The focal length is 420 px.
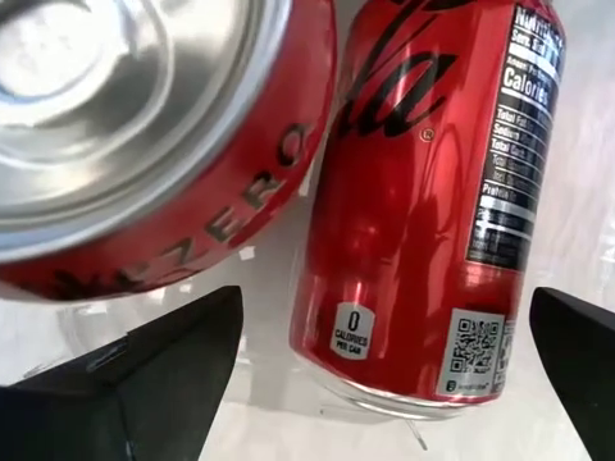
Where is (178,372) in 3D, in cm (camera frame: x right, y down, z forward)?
(-2.3, 2.6, 7.7)

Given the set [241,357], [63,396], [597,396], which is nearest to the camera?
[63,396]

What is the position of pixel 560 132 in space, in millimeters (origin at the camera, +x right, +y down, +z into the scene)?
(92, -36, 145)

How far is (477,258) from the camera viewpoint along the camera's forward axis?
0.087 meters

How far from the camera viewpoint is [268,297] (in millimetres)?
142

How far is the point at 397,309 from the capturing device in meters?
0.088

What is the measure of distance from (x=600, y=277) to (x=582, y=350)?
3.54 inches

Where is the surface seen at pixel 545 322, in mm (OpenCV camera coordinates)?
(55, 21, 92)

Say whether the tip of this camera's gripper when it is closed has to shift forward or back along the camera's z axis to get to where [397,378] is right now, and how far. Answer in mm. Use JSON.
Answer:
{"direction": "back", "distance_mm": 21}

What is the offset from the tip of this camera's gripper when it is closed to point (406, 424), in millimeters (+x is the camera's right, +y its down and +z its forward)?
(19, 51, 40)

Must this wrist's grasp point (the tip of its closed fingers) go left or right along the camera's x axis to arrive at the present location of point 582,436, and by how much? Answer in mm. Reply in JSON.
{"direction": "right", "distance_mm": 39}

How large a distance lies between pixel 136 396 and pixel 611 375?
0.082 meters

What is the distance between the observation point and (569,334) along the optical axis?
8.3cm

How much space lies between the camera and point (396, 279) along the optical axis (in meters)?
0.088

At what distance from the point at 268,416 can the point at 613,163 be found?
15.6 centimetres

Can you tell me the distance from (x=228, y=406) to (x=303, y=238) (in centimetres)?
6.3

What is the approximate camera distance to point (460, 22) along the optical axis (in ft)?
0.280

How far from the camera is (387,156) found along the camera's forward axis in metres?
0.089

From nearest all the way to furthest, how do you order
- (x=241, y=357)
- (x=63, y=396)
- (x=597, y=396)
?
1. (x=63, y=396)
2. (x=597, y=396)
3. (x=241, y=357)

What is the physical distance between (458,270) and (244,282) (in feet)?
0.251

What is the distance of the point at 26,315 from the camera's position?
138 mm

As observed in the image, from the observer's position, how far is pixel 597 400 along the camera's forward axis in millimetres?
75

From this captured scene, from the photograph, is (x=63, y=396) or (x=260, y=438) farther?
(x=260, y=438)

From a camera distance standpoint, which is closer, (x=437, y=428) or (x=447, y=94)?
(x=447, y=94)

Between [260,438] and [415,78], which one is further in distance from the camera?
[260,438]

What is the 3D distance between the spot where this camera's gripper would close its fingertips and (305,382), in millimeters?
52

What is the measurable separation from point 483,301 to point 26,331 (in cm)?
13.9
